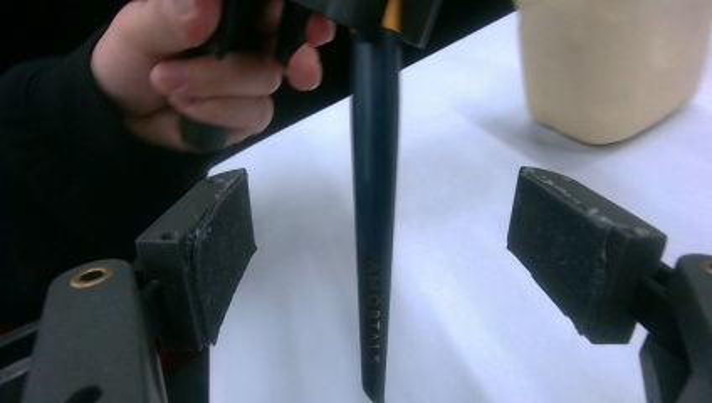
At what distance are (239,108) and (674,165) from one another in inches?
9.88

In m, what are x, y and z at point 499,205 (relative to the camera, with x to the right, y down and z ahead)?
(0.095, 0.003, 0.242)

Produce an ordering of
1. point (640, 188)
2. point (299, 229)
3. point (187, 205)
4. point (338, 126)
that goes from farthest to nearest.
1. point (338, 126)
2. point (299, 229)
3. point (640, 188)
4. point (187, 205)

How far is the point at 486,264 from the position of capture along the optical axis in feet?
0.695

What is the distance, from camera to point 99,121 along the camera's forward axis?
20.2cm

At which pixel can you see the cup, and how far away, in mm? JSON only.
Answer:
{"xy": [608, 62], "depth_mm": 202}

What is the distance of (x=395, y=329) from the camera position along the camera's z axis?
0.664 feet

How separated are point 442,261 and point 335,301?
0.238 feet

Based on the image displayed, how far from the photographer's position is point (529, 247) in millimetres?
96

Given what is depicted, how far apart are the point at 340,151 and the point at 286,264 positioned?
0.471 ft

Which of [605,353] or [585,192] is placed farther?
[605,353]

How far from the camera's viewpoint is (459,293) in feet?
0.672

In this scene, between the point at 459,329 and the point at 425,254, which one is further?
the point at 425,254

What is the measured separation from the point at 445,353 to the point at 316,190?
0.196 m

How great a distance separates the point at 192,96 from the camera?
0.175 metres

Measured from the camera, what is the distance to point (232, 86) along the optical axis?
0.575 ft

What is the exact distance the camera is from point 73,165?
0.219m

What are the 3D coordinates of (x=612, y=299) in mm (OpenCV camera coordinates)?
(51, 20, 72)

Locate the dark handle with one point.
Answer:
(375, 210)
